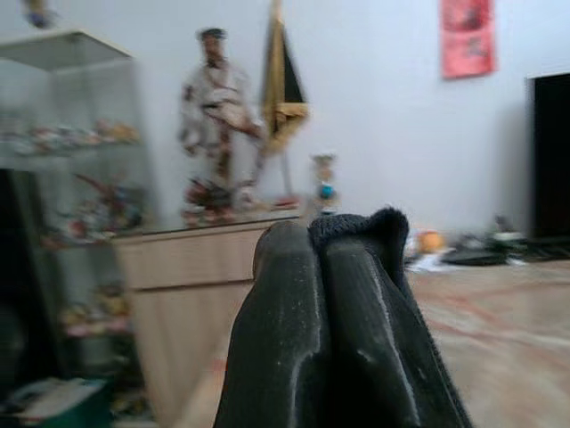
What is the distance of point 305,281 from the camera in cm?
6.7

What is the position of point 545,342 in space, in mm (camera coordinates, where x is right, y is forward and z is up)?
(380, 527, -194)

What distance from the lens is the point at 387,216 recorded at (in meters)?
0.085

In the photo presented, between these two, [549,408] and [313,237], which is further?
[549,408]

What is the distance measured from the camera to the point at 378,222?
8.6 cm

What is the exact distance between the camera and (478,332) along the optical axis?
0.579m

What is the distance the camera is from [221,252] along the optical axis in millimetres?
986

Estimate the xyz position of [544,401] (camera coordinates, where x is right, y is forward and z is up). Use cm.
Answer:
(30.0, 41.9, -22.2)

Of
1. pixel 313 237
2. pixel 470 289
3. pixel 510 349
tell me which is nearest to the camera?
pixel 313 237

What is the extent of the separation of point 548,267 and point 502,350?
1.586ft

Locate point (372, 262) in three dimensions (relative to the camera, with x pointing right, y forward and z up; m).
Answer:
(0.018, 0.075, -0.011)

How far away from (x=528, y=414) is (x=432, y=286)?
419 millimetres

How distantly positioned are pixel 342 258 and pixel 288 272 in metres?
0.012

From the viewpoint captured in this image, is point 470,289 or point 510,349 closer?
point 510,349

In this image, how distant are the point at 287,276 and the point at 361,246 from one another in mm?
20

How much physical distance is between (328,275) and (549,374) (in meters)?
0.549

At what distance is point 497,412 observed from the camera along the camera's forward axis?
0.411m

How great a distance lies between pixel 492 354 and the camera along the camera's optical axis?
516 mm

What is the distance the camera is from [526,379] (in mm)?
458

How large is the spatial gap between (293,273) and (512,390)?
50.9 cm

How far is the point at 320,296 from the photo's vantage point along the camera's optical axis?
0.214 ft

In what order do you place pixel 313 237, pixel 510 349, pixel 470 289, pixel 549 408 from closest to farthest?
pixel 313 237, pixel 549 408, pixel 510 349, pixel 470 289
